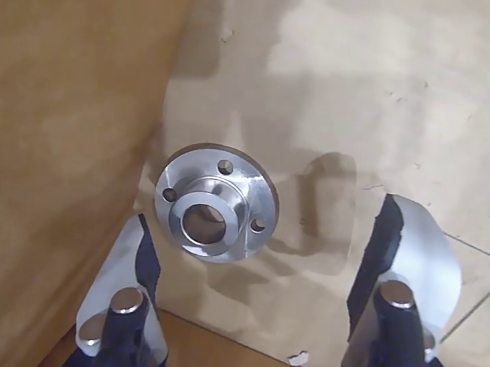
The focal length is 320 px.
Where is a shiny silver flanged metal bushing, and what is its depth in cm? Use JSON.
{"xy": [214, 198], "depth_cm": 13.4}
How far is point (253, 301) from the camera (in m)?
0.174
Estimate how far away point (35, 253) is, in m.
0.095
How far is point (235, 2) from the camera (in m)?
0.118
